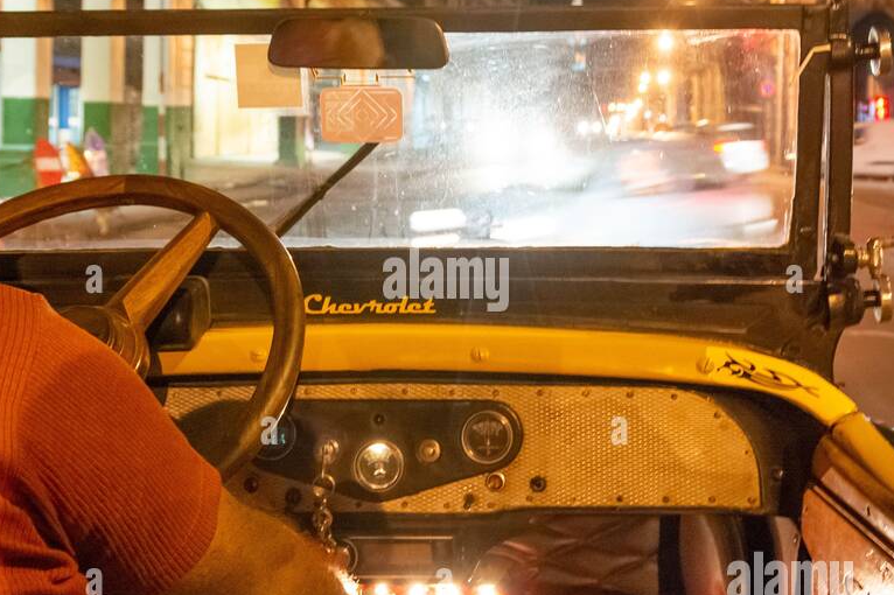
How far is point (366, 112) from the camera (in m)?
3.020
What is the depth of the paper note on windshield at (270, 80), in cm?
306.8
